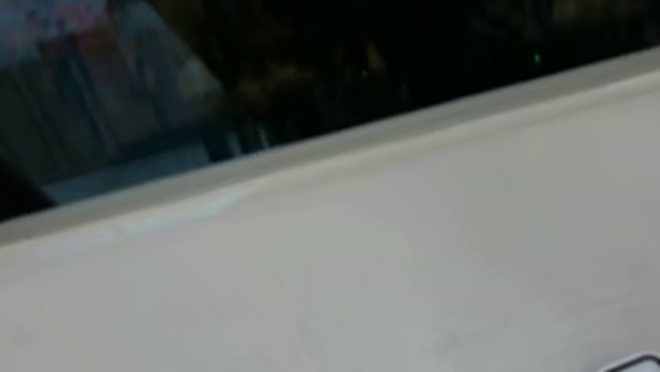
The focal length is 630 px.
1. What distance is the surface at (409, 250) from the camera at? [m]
Roughly 0.595m.
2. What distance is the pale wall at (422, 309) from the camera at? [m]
Roughly 0.617m.
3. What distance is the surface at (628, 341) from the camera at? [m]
Roughly 0.642m.
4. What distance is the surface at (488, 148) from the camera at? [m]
Roughly 0.564m.
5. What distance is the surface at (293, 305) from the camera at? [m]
Roughly 0.609m.
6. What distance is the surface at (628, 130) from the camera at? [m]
Roughly 0.563m.
